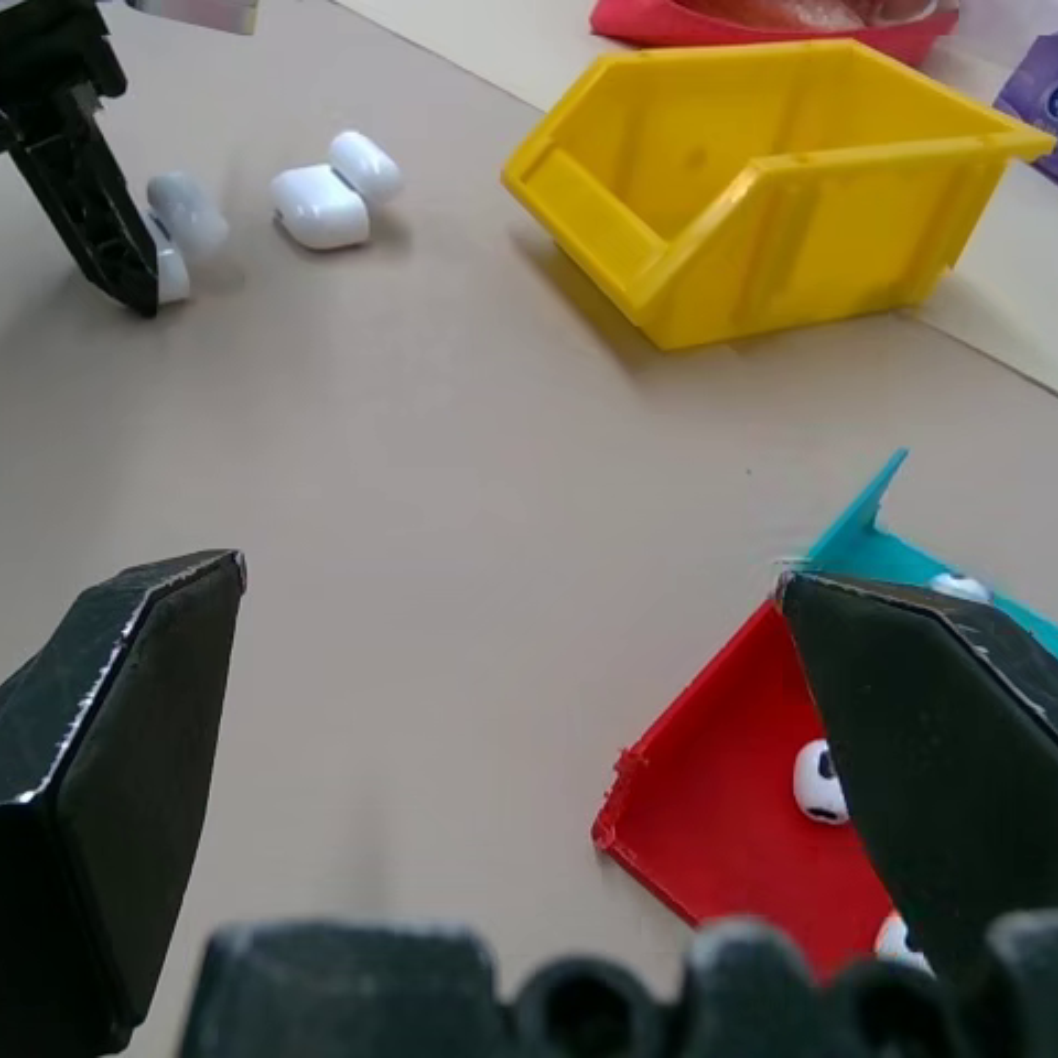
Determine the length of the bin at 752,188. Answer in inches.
7.7in
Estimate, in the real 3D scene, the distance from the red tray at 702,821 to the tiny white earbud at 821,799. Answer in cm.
2.7cm
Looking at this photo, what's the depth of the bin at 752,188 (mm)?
287mm
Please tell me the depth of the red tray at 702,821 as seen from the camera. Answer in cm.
19.6cm
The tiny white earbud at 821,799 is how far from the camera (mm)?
192mm
